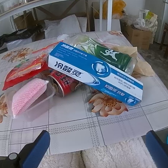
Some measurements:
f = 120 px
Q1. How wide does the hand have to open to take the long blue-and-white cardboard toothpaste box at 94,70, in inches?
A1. About 2.2 inches across.

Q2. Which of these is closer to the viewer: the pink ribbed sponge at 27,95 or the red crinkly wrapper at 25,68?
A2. That would be the pink ribbed sponge.

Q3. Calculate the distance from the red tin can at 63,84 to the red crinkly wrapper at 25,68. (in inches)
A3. Straight line: 3.7 inches.

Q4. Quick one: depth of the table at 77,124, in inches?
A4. Maybe 8.7 inches.

